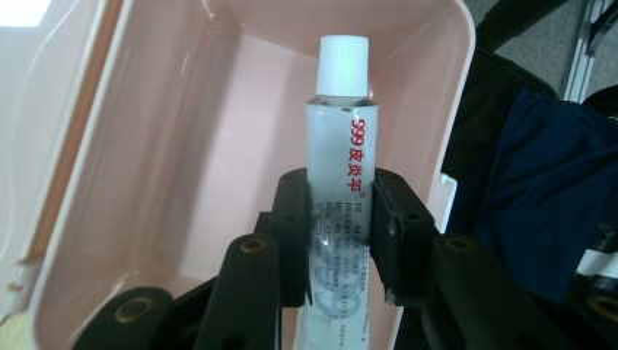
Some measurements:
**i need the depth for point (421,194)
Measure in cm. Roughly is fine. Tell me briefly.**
From the lens, point (421,194) is about 17 cm away.

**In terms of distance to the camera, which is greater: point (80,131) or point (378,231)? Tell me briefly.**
Between point (378,231) and point (80,131), the one that lies farther from the camera is point (80,131).

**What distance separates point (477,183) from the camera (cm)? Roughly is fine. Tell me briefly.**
Seen from the camera, point (477,183) lies at a depth of 35 cm.

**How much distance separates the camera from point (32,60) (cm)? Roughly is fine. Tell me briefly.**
From the viewpoint of this photo, point (32,60) is 23 cm away.

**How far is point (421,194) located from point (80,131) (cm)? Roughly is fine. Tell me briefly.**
Straight-line distance, point (421,194) to point (80,131): 16 cm.

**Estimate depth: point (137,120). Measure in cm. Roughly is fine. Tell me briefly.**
The distance from the camera to point (137,120) is 19 cm.

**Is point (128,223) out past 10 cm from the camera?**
yes

